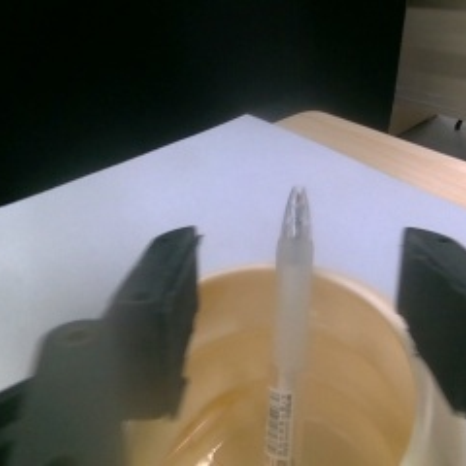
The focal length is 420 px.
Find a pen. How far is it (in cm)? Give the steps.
Pixel: (292, 292)
Endpoints: (276, 325), (307, 327)
Size in pixels = √((307 − 276)² + (327 − 325)²) = 31 px
Real size ≈ 1.0 cm
Distance = focal length × real size / size in pixels = 420 × 1.0 / 31 = 13.5 cm
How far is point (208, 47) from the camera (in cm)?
85.0
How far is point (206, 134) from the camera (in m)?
0.486
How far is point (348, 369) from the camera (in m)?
0.153
